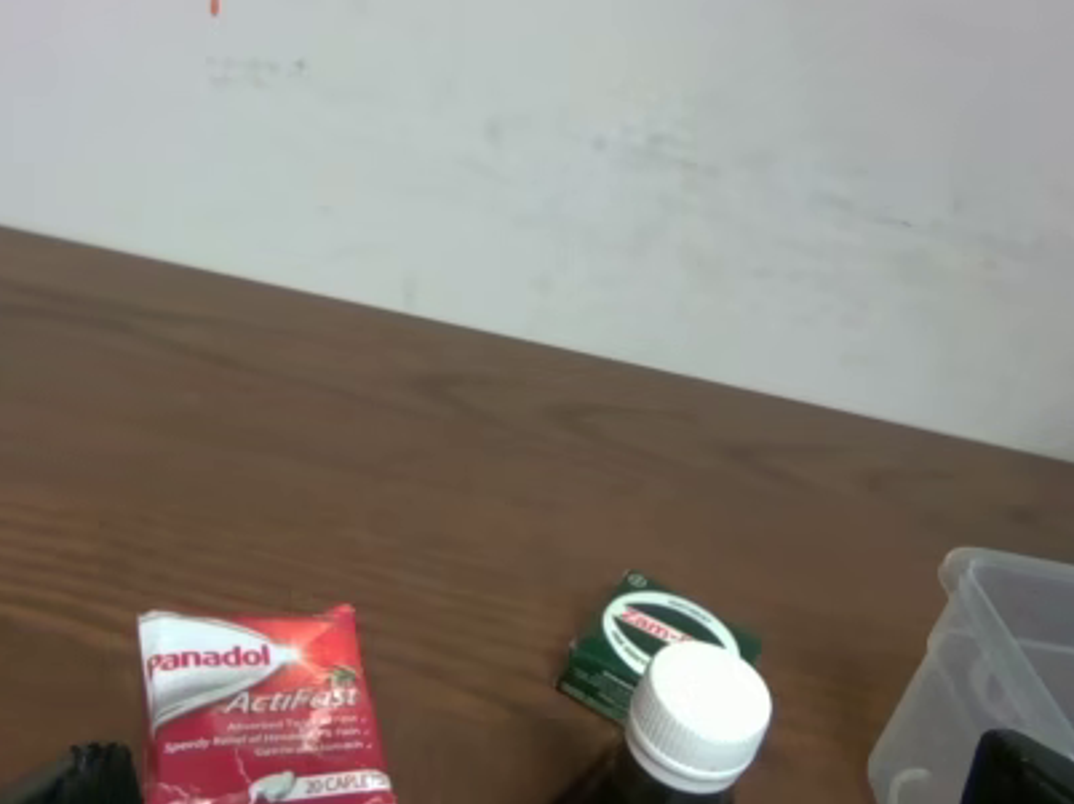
Centring the white cap at <701, 698> horizontally in the frame: does it need to travel right or left? Left
If a person carried the small green box at <647, 618> to the white cap at <701, 698>, would they be moving it farther from the camera or closer to the camera? Closer
is the white cap at <701, 698> too wide for a gripper opening of 7 cm? Reply YES or NO. NO
